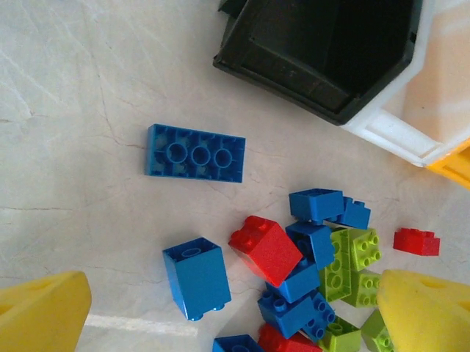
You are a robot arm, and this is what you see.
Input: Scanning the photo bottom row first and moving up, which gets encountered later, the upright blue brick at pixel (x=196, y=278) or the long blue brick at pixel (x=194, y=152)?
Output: the long blue brick
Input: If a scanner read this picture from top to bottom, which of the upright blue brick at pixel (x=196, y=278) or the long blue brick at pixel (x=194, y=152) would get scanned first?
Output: the long blue brick
